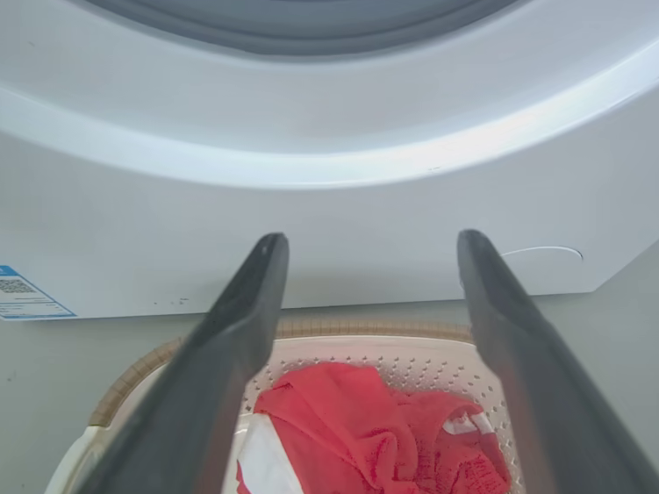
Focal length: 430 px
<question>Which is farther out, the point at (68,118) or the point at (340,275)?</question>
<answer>point at (340,275)</answer>
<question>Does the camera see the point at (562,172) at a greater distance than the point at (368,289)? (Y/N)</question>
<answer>N</answer>
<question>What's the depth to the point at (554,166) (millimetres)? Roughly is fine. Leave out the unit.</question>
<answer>256</answer>
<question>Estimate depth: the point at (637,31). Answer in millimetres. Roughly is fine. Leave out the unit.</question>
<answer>195</answer>
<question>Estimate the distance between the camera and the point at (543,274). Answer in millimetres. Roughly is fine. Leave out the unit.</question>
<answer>394</answer>
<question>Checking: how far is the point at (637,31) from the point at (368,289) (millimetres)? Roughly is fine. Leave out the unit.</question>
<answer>289</answer>
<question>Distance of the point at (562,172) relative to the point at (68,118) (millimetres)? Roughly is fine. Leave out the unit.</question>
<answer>293</answer>
